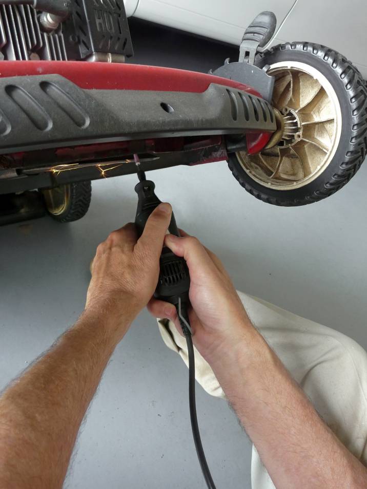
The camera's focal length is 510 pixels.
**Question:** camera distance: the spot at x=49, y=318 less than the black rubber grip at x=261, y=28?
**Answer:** no

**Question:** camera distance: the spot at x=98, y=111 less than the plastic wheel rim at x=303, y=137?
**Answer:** yes

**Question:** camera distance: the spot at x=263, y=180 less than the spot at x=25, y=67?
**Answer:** no

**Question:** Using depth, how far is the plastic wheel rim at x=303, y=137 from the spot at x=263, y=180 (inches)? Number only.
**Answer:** 3.3

